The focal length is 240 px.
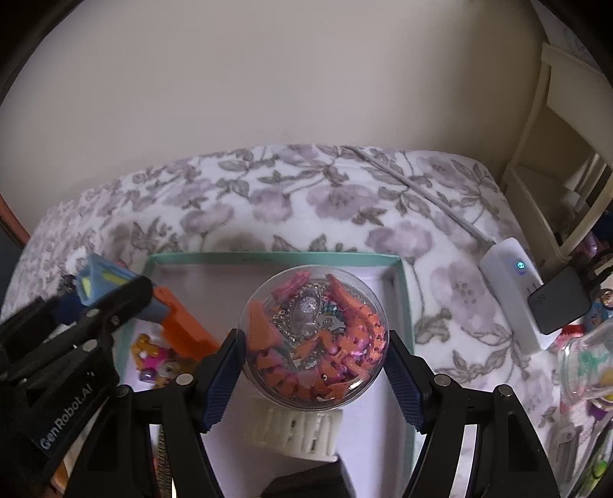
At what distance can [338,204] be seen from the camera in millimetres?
247

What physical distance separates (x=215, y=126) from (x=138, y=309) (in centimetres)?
33.9

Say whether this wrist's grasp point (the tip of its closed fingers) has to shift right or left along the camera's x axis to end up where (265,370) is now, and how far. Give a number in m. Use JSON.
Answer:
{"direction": "left", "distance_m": 0.020}

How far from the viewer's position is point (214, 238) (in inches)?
9.32

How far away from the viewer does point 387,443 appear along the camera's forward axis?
128 millimetres

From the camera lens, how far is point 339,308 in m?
0.105

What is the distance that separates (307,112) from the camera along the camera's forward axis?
29.9 cm

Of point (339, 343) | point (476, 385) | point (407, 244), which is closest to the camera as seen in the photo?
point (339, 343)

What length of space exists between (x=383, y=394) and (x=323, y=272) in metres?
0.105

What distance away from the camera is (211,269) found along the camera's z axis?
20.4cm

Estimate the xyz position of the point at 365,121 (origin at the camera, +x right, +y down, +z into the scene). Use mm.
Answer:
(84, -228, 303)

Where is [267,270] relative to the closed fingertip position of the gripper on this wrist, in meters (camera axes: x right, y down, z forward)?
(-0.038, -0.036, 0.071)

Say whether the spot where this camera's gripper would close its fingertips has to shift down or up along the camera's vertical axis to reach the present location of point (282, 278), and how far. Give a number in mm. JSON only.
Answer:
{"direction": "up", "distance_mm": 32}

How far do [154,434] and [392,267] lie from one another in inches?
9.94

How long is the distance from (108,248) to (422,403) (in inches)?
15.33

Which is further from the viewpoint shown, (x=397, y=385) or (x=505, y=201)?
(x=505, y=201)

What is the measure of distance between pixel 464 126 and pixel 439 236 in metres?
0.240

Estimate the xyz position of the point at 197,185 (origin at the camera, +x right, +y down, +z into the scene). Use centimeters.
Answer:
(-16.1, -12.0, 29.1)

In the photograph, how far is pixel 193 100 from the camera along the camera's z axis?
0.272 m

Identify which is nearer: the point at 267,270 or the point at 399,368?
the point at 399,368

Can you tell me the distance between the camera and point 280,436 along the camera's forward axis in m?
0.100

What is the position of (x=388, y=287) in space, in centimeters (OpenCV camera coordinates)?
(6.5, 1.5, 19.1)

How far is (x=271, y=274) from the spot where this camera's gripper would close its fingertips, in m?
0.088

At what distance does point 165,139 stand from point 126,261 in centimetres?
25.0

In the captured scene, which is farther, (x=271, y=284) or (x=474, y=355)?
(x=474, y=355)

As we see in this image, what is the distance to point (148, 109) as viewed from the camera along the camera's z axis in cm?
26.9

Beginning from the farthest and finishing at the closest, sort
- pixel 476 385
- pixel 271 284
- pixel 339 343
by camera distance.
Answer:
pixel 476 385
pixel 271 284
pixel 339 343
